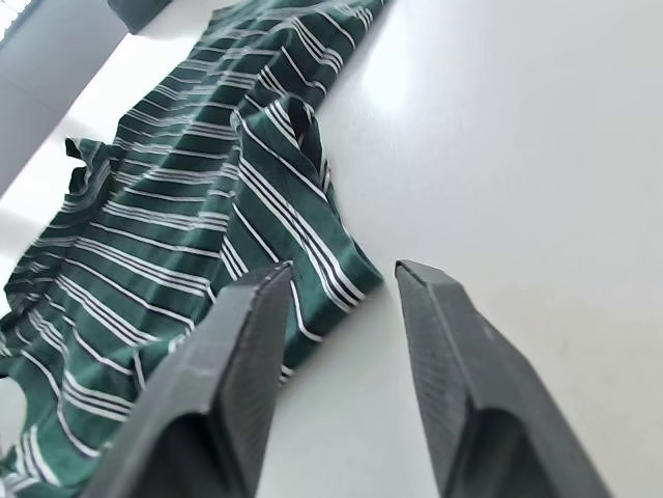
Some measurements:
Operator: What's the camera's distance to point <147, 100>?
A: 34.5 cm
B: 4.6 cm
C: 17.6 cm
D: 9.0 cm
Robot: A
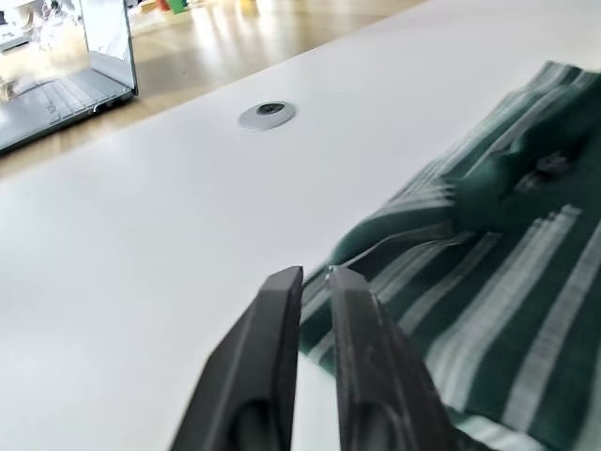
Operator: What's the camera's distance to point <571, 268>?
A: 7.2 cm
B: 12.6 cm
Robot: B
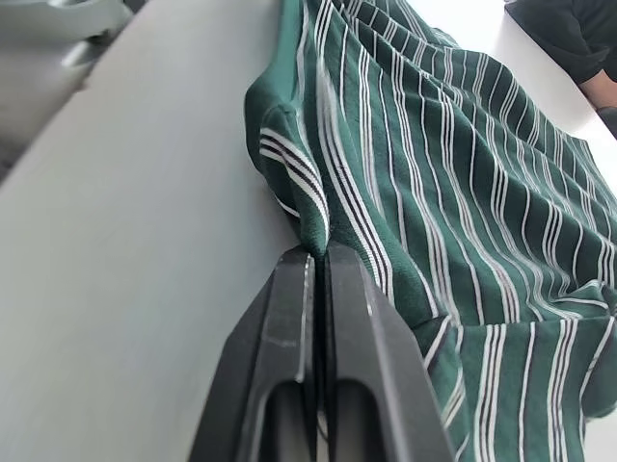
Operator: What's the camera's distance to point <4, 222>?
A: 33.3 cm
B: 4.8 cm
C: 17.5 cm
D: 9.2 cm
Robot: D
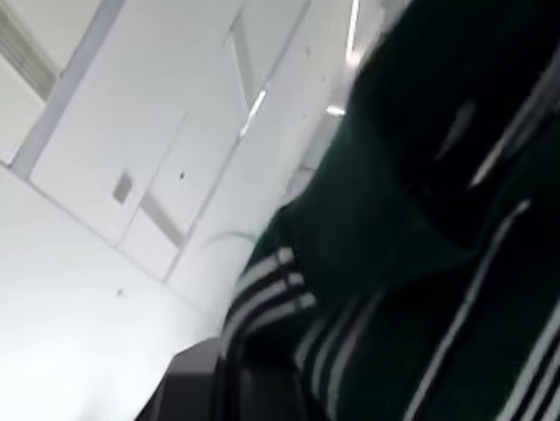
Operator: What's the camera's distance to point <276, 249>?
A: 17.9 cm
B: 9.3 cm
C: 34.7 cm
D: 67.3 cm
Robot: B
